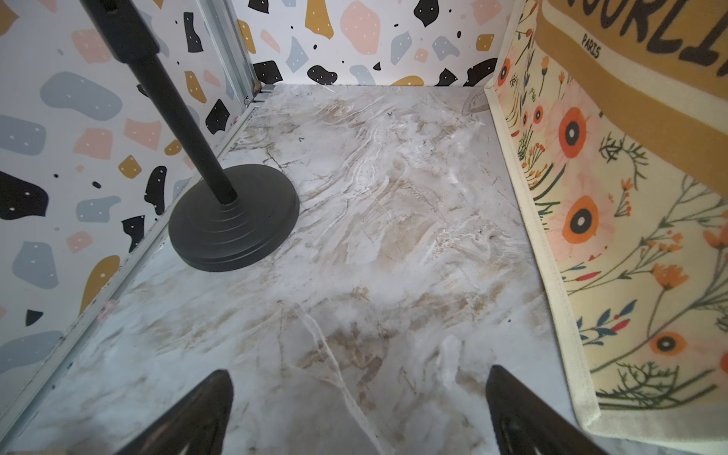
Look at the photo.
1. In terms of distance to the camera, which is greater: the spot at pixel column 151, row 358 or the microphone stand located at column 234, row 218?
The microphone stand located at column 234, row 218.
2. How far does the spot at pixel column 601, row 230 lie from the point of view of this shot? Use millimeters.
159 millimeters.
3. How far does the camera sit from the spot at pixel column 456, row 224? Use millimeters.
218 millimeters.
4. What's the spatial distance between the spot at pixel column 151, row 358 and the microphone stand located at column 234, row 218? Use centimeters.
10.7 centimeters.
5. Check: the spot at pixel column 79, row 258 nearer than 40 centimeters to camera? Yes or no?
Yes.
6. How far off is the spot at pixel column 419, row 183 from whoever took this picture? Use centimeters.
25.1 centimeters.
